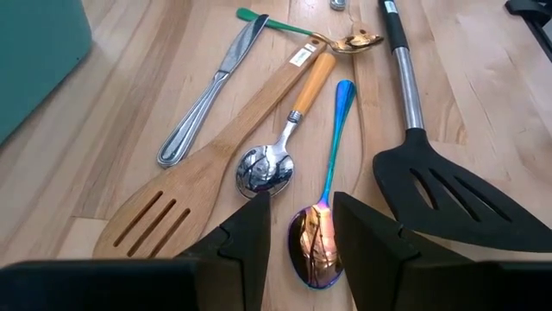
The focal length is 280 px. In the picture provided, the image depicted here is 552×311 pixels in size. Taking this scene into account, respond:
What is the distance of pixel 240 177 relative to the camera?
0.638ft

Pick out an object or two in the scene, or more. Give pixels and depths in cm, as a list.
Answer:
- silver knife (203, 98): 25.1 cm
- wooden slotted spatula (216, 160): 21.4 cm
- orange handle (314, 84): 27.0 cm
- iridescent spoon (323, 215): 19.5 cm

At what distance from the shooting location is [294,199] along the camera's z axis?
0.213 m

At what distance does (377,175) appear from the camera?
0.656ft

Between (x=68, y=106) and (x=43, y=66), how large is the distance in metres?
0.034

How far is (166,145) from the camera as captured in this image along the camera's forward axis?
0.222 meters

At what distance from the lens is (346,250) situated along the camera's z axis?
90 mm

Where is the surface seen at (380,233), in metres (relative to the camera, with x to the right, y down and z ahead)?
(0.026, 0.019, 0.071)

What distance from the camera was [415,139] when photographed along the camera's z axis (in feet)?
0.794

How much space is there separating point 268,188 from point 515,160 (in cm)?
23.8

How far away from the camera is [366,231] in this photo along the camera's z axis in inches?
2.92

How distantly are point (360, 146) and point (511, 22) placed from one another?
335 mm

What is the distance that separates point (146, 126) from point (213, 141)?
6.0cm

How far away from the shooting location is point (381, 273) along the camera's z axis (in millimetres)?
67

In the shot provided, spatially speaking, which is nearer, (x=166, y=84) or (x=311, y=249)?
(x=311, y=249)

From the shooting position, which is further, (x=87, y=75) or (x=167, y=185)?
(x=87, y=75)

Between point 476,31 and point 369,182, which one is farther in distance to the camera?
point 476,31

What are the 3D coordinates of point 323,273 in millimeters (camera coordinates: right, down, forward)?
(27, 69, 167)
